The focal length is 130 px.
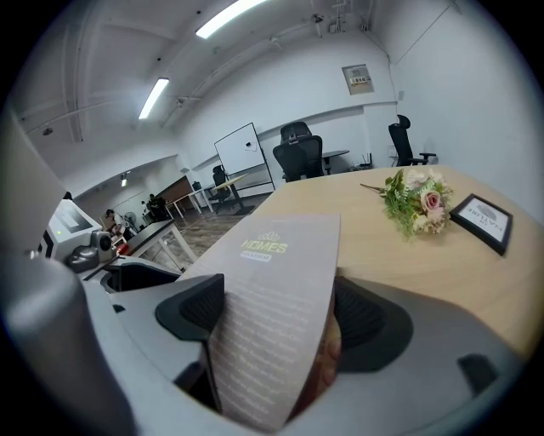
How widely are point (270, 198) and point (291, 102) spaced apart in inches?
96.35

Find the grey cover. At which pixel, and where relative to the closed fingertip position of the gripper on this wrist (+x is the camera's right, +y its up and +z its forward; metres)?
[272, 290], offset (0.003, -0.007, -0.015)

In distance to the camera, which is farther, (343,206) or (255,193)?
(255,193)

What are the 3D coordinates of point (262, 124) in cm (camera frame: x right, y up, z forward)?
(-30.5, 186.8, 233.5)

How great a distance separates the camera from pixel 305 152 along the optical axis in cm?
119.2

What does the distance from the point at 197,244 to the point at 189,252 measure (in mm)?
1205

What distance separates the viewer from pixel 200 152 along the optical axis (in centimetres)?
321.0

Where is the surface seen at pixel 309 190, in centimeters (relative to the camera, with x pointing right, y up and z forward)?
(14.0, 10.4, 53.0)

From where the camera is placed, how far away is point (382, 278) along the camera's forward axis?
136 millimetres

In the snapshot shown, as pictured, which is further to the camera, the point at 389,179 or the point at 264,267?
the point at 389,179

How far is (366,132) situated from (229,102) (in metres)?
2.913

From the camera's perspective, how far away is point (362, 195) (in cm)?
35.3

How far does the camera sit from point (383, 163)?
6.271 feet

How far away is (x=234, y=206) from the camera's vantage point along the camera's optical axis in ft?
11.063

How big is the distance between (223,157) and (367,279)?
3462 mm

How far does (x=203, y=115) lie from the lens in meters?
2.576

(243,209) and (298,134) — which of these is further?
(243,209)

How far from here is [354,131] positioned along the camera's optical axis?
1.890m
